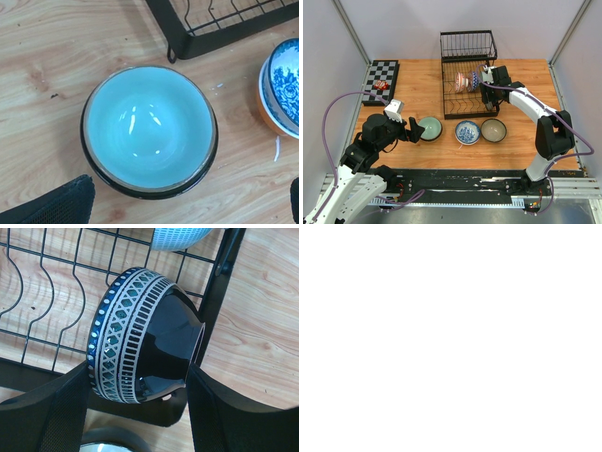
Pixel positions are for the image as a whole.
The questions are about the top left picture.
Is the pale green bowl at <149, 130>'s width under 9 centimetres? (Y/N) N.
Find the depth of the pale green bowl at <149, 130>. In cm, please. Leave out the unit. 33.6
